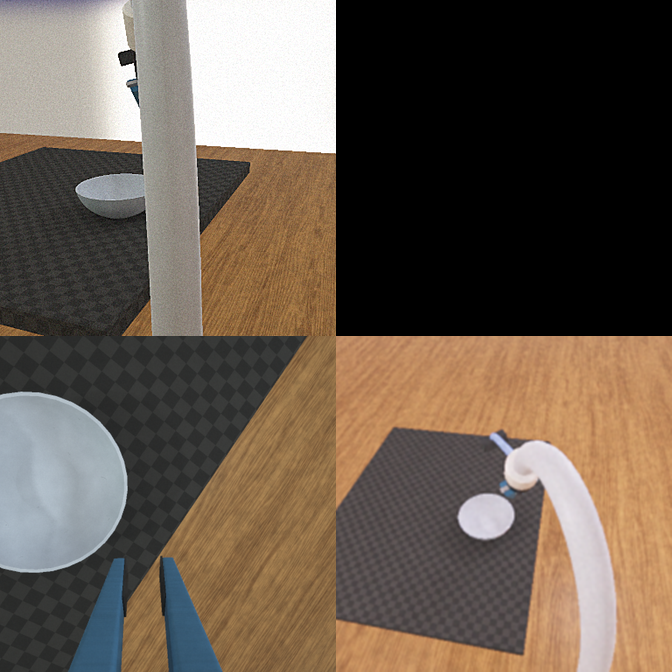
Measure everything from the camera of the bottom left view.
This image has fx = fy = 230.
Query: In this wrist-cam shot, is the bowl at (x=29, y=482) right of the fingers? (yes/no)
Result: No.
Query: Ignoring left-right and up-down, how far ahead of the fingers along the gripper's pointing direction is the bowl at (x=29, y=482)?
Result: 125 millimeters.
